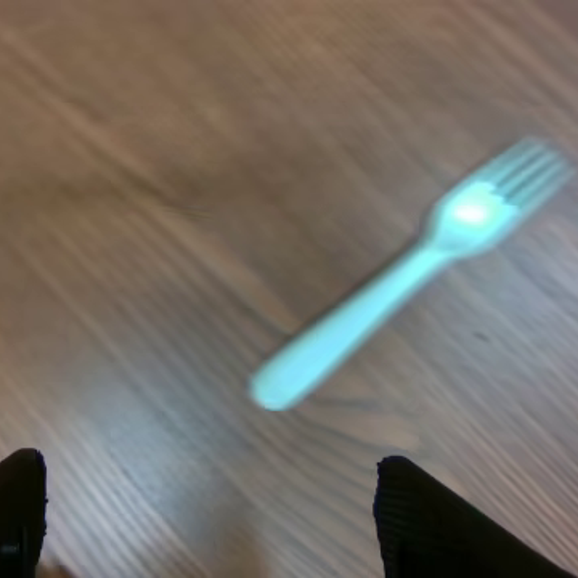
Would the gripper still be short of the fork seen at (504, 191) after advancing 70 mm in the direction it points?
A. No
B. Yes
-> B
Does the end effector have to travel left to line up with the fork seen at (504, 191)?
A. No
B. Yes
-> A
